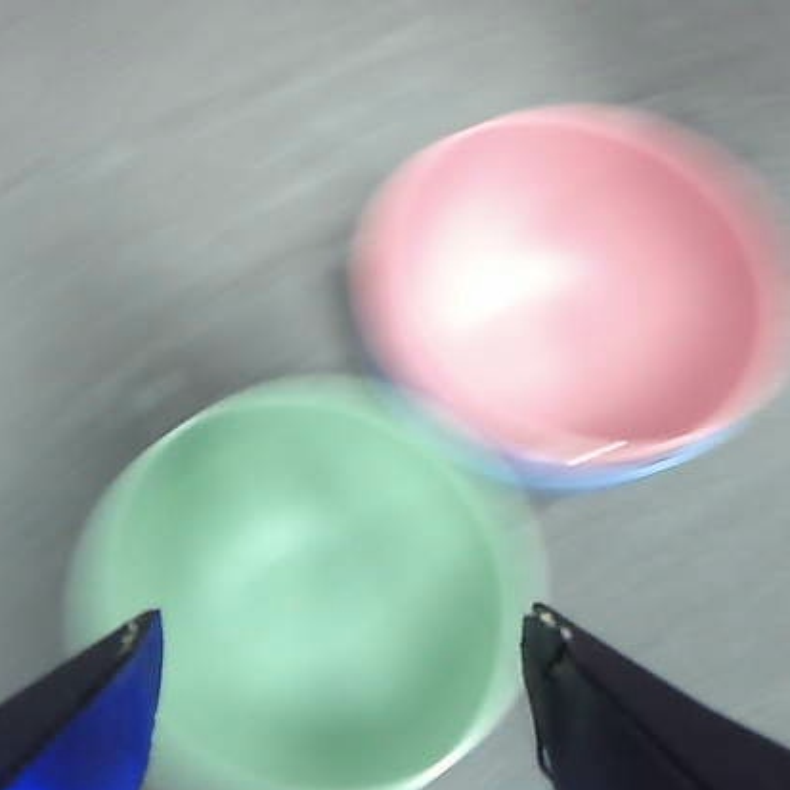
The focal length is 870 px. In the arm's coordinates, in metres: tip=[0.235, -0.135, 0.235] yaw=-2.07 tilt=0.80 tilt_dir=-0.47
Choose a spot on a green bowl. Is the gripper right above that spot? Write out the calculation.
Green bowl: at (341, 584)
Where the gripper would land: (369, 783)
Error right in the image ≈ -0.010 m
Error up in the image ≈ 0.077 m
Image right, in the arm's axes = (cos(yaw), sin(yaw)) = (cos(-2.07), sin(-2.07)) = (-0.479, -0.878)
Image up, in the arm's axes = (-sin(yaw), cos(yaw)) = (0.878, -0.479)
Move = error right × image right + error up × image up = -0.010 × (-0.479, -0.878) + 0.077 × (0.878, -0.479) = (0.072, -0.028) m
New position = tip + move = (0.235, -0.135) + (0.072, -0.028) = (0.307, -0.163) m
Length of the move = √(0.072² + (-0.028)²) = 0.077 m
Lined up (within 0.02 m)? 0.077 ≥ 0.02, so no
